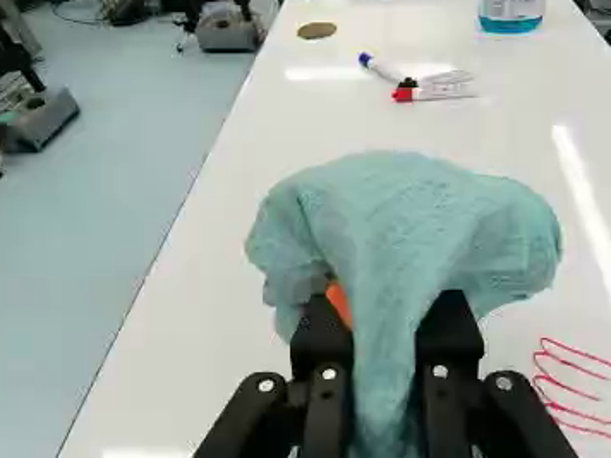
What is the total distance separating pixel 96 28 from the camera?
328.4 cm

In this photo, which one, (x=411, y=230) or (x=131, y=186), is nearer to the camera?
(x=411, y=230)

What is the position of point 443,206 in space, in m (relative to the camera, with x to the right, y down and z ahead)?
(0.053, -0.009, 0.152)

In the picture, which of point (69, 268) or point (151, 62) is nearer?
point (69, 268)

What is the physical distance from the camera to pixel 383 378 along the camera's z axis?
0.13m

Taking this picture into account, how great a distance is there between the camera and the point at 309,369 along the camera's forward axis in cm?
13.4

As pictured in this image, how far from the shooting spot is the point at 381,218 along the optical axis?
0.15m

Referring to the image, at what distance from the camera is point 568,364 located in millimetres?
288

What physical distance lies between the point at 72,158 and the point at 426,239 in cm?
224.7

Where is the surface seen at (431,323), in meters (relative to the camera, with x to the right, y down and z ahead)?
(0.044, 0.033, 0.138)

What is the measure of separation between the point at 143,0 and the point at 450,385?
3.94 meters

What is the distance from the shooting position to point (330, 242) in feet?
0.48

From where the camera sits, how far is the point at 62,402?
123.6cm

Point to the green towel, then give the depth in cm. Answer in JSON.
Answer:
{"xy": [409, 234], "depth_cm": 14.5}

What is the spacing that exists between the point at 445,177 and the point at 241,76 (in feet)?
7.93

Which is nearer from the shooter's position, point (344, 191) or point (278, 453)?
point (278, 453)

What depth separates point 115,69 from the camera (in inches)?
106.69

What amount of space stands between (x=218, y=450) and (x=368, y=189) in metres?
0.10
